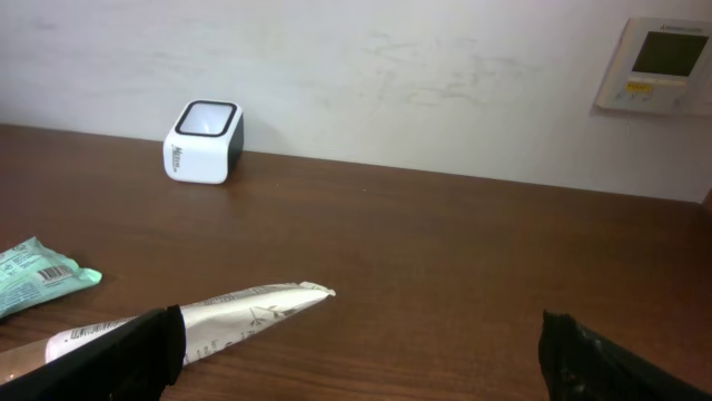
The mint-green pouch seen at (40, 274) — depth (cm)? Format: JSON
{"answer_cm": 30.1}

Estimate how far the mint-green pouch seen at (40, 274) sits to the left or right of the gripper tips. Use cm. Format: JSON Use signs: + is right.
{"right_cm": -26.4}

